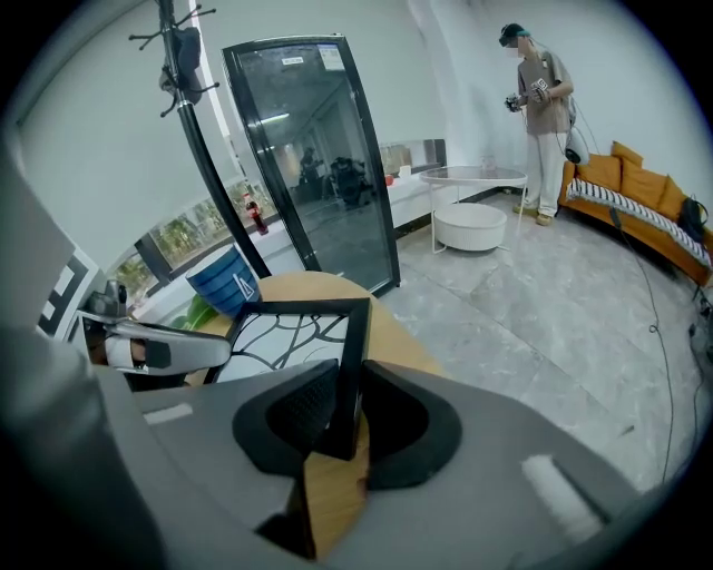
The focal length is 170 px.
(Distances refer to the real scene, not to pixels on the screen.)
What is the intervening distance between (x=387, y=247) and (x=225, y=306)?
0.576m

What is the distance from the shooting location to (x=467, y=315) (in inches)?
22.03

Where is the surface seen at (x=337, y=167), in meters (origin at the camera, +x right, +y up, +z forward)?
(-0.048, 0.319, 0.443)

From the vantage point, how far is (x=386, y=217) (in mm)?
590

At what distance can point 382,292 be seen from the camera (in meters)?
0.748

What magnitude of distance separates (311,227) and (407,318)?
48.0 centimetres

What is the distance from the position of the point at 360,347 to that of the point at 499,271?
2.970 feet

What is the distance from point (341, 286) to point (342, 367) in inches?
4.43

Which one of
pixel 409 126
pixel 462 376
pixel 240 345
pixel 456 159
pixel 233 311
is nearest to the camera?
pixel 240 345

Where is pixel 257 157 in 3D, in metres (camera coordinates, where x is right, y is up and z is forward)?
(-0.241, 0.301, 0.341)

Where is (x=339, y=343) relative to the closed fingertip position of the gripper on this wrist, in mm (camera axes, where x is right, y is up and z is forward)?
(-4, 2, 17)

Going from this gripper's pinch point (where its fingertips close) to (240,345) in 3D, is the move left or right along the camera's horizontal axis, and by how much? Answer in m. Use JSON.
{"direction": "left", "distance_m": 0.101}

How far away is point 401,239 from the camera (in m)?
1.143

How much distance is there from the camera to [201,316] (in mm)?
212

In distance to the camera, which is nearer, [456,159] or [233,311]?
[233,311]

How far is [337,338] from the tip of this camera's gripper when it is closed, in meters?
0.021

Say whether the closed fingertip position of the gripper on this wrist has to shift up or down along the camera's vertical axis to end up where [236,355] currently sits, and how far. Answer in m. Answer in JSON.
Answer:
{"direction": "down", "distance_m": 0.020}

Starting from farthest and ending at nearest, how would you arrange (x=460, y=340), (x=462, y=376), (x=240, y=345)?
(x=460, y=340) > (x=462, y=376) > (x=240, y=345)

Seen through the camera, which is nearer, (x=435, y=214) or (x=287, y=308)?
(x=287, y=308)

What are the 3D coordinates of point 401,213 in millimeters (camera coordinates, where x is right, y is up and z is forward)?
(329, 433, 1090)

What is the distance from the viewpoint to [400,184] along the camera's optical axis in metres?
1.007

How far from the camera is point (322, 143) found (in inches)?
15.49

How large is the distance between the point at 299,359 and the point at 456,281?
78.2 cm

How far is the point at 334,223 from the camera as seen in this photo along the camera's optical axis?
0.516 metres

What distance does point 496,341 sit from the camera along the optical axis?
448mm

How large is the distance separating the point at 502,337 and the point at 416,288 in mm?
403
